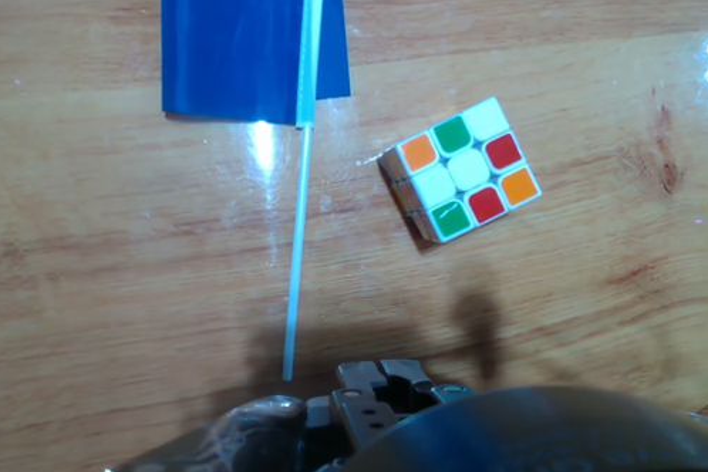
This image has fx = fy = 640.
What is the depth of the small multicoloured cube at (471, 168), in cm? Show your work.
True size ≈ 6.8 cm
Edge pixels: (401, 203), (518, 146)
Size in the image = √((518 - 401)² + (203 - 146)²) = 130 px
Depth = focal length × true size / size in the image = 640 × 6.8 / 130 = 33.5 cm
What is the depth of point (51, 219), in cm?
37.9
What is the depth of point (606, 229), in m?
0.378
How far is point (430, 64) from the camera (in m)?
0.375
